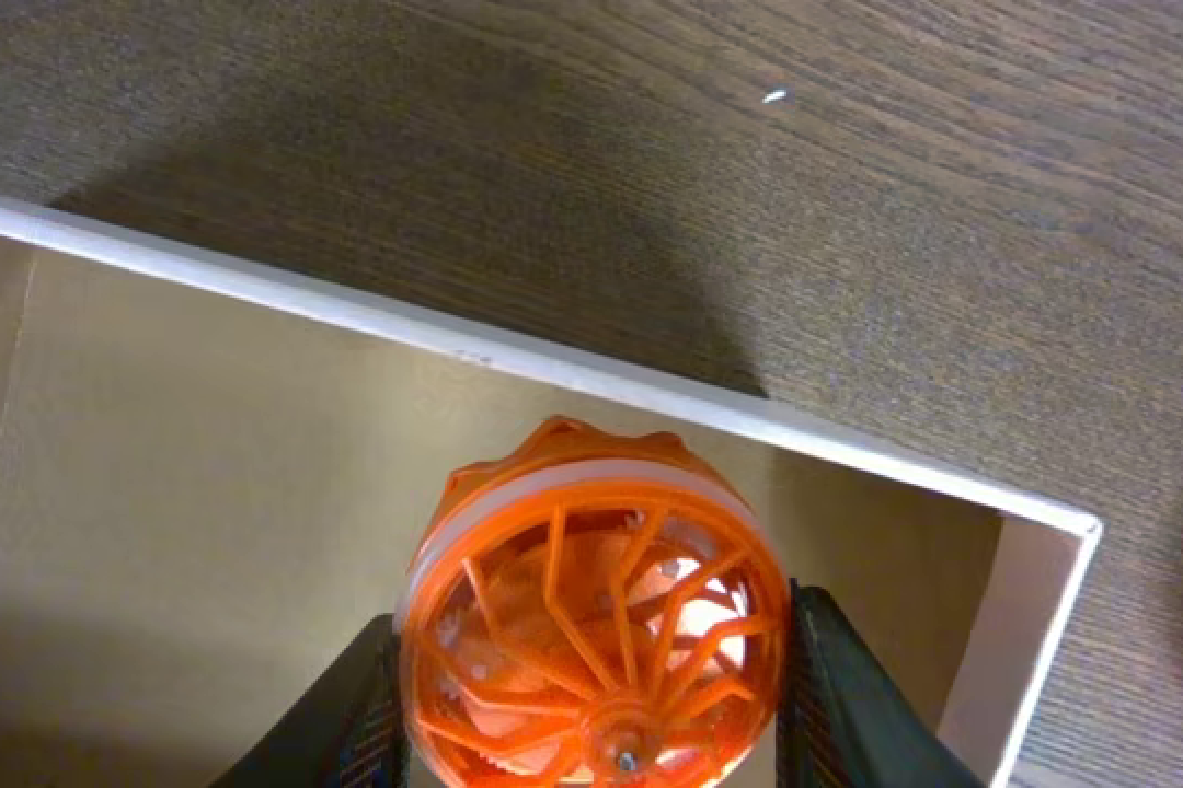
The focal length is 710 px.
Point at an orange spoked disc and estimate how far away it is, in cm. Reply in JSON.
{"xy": [590, 620], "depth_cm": 8.4}
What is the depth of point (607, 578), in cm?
8.6
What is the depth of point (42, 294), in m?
0.171
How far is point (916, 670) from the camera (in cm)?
19.5
